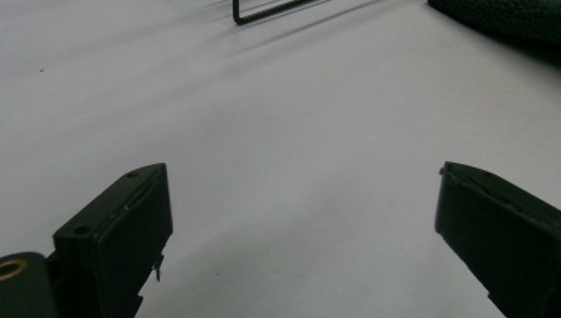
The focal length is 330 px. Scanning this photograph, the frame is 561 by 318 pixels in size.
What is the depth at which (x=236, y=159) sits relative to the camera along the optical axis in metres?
0.16

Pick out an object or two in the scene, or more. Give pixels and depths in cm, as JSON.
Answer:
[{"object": "towel", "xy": [519, 9], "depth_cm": 23.0}]

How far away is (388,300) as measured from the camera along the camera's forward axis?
12.6 cm

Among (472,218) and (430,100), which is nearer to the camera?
(472,218)

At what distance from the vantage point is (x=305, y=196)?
15.0 centimetres

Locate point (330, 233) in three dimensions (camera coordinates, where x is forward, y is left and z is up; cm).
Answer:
(14.0, -2.1, -3.2)

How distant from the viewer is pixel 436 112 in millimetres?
193

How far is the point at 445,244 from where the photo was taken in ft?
0.47

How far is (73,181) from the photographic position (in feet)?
0.46

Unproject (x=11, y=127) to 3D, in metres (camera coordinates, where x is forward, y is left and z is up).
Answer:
(0.154, 0.132, 0.015)

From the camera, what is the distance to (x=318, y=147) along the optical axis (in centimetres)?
16.8

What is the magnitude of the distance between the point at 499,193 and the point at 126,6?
247 millimetres

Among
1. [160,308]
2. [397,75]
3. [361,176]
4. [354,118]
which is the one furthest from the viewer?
[397,75]

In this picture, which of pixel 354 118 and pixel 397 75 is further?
pixel 397 75

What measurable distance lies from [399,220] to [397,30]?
0.16 m

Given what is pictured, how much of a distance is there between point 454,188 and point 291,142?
0.305 ft

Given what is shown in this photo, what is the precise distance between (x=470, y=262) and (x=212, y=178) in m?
0.10

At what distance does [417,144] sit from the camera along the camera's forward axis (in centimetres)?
17.7
